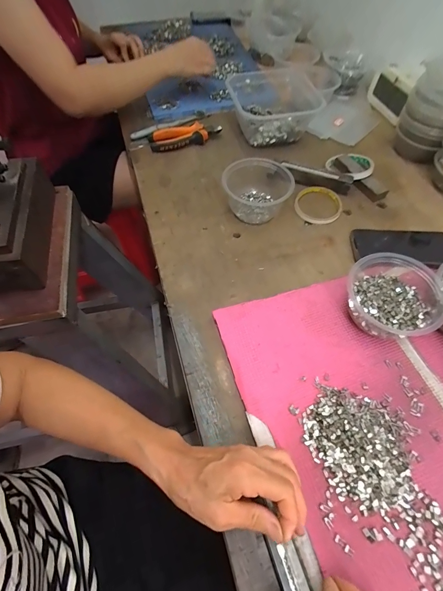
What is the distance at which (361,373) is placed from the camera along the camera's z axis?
385 mm

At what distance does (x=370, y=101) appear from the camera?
71.8 cm

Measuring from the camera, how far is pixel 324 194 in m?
0.57

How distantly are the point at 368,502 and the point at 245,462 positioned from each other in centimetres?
14.5

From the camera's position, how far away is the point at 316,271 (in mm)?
481

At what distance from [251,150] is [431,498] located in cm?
62.5

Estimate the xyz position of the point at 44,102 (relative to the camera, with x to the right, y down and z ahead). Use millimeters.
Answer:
(-366, -398, 638)

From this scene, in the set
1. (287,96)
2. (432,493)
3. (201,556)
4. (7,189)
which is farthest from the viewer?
(287,96)

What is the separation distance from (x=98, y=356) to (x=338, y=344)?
45.3 cm

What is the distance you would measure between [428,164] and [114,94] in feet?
2.29

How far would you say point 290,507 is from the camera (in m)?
0.27

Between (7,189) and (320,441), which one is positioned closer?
(320,441)

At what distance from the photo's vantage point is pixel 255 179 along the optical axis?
552 mm

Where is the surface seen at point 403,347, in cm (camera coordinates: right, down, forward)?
(23.8, 6.8, 40.3)

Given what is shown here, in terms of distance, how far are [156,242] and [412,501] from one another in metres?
0.46

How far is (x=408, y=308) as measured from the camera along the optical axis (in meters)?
0.40

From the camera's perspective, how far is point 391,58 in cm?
66.8

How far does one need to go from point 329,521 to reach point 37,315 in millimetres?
472

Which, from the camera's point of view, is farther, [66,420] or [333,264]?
[333,264]

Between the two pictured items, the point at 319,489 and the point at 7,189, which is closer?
the point at 319,489

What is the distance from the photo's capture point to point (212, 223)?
20.75 inches

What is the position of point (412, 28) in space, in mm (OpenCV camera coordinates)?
(384, -536, 620)

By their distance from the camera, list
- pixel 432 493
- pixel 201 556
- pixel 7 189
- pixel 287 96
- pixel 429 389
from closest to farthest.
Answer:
pixel 432 493 → pixel 429 389 → pixel 201 556 → pixel 7 189 → pixel 287 96
